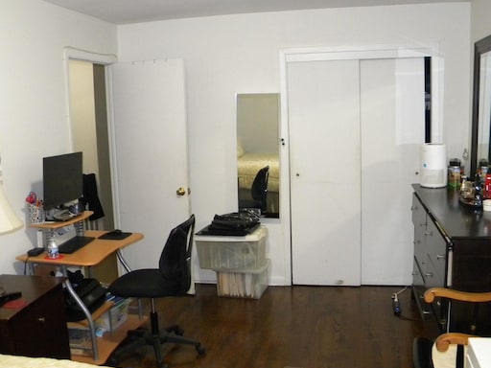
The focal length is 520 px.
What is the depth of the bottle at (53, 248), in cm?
329.9
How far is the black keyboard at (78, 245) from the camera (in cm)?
358.4
